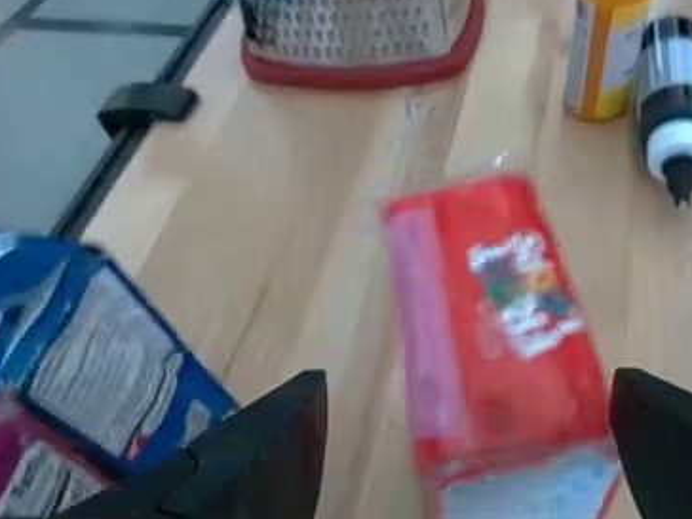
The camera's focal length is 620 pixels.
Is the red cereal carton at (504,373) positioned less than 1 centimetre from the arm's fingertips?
nope
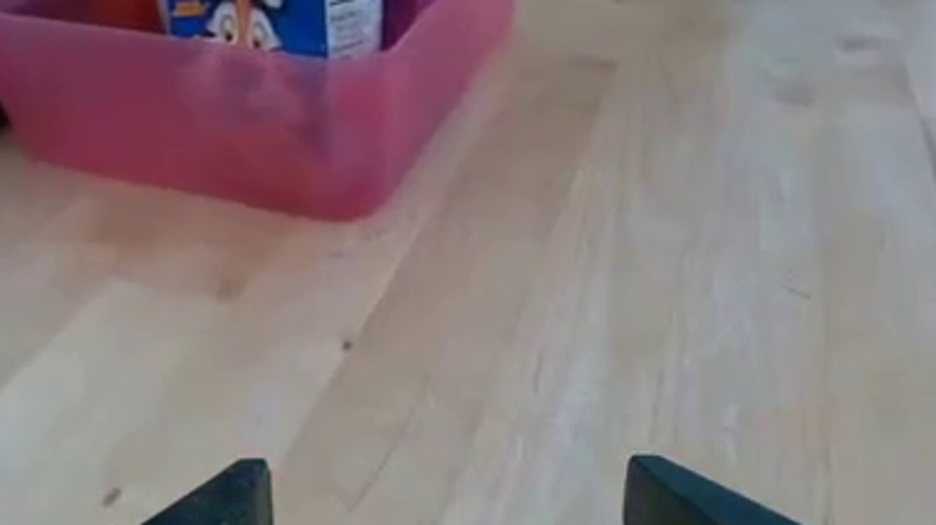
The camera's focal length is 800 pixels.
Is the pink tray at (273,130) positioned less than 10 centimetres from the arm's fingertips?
nope
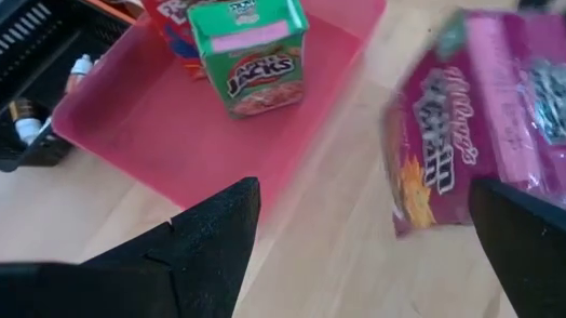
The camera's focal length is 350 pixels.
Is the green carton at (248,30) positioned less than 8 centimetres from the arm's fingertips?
nope
